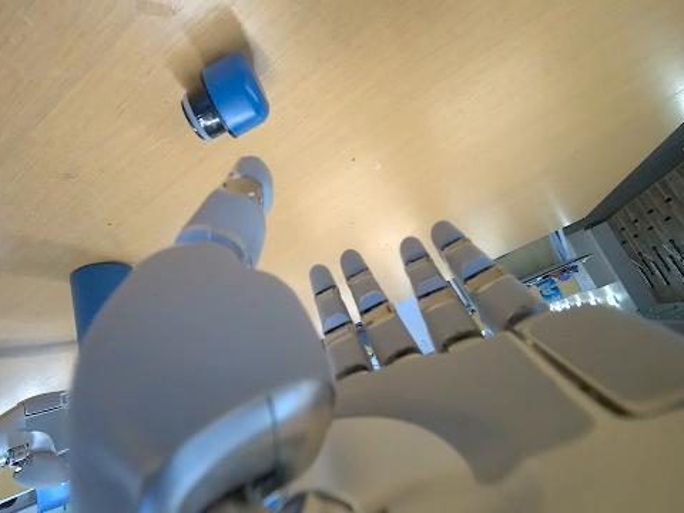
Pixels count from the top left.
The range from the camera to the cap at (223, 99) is 0.210 m.
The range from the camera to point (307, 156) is 0.343 m.
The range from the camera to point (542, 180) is 0.722 m.
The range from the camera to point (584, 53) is 0.378 m.
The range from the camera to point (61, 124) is 0.214 m.
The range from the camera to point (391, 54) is 0.273 m.
